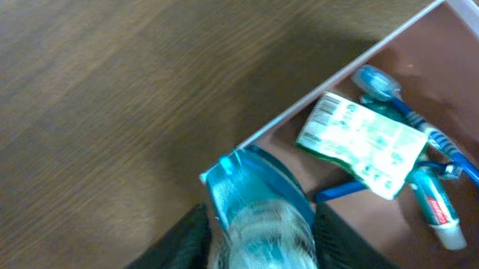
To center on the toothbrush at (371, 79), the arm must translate right.
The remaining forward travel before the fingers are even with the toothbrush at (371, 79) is 14 cm.
